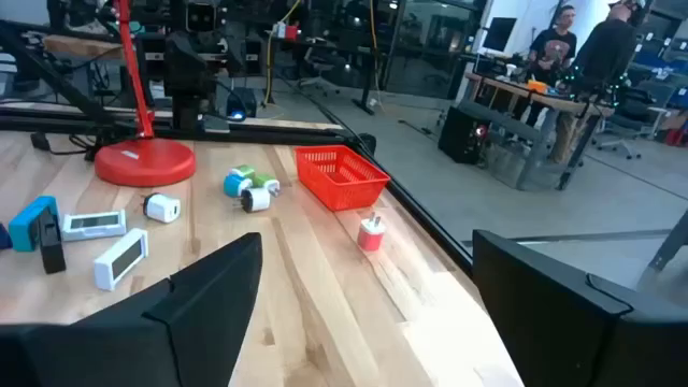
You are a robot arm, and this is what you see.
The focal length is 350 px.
1. Sweeping the white charger at <161, 205> farther from the red charger at <371, 231>: fingers go on which side of the white charger at <161, 205>, left or right, in the camera view?
1: left
2: right
2
2. Would denying that the red charger at <371, 231> is to the right of the white charger at <161, 205> be a mistake?
1: yes
2: no
1
3. Want the blue plug-in charger block at <23, 225> closer to the image centre? Push it from which side, right or left?
1: left
2: right
1
4. Is nudging the blue plug-in charger block at <23, 225> to the right in the camera frame the way to close the gap between it and the gripper?
1: no
2: yes
2
